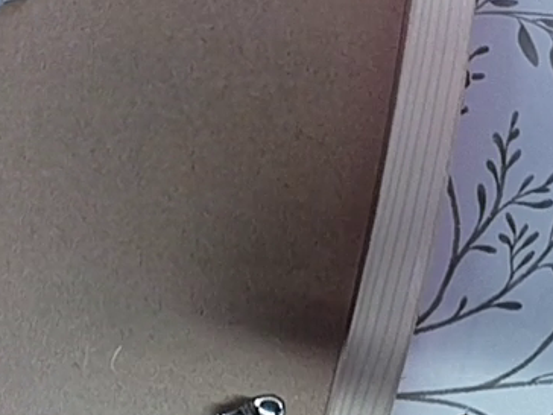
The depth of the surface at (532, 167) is 4.8in.
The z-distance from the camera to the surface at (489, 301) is 4.9in.
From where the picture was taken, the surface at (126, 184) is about 5.3in away.
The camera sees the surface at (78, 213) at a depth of 5.5in.
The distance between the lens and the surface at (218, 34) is 5.1in.
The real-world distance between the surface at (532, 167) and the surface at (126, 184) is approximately 4.2in.
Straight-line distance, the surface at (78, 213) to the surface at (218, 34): 2.5in.
